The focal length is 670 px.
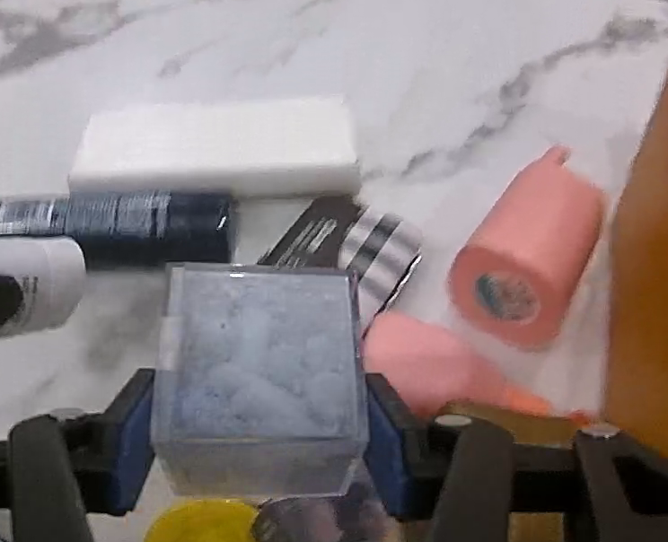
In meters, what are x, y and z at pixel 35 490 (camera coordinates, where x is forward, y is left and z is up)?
(0.071, 0.034, -0.026)

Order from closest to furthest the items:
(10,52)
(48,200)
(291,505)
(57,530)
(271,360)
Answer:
(57,530) → (271,360) → (291,505) → (48,200) → (10,52)

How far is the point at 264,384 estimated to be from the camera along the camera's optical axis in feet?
0.429

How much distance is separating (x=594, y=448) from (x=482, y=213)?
28.1 cm

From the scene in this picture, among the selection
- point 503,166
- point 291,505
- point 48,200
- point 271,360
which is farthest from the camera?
point 503,166

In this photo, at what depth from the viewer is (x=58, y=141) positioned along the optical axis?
15.56 inches

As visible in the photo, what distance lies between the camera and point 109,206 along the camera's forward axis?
31.7 centimetres

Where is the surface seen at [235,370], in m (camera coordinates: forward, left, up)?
(0.132, 0.019, -0.020)

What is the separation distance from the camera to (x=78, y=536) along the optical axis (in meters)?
0.062

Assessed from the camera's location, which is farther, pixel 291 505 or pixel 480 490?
pixel 291 505

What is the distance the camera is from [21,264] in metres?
0.181

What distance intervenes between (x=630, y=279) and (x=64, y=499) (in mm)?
277

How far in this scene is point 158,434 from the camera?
12.4 cm

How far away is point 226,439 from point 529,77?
0.385 meters

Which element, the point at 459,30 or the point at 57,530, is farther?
the point at 459,30

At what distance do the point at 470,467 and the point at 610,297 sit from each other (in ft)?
0.870

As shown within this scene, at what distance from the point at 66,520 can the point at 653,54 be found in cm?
52.2

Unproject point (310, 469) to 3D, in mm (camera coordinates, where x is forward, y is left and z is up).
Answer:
(133, 4, -40)

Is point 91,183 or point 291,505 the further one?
point 91,183

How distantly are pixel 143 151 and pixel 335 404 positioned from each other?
0.832ft

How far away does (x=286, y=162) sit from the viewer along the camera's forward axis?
1.117 ft

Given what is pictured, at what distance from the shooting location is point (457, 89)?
427mm

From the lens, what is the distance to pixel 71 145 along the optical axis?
392 millimetres
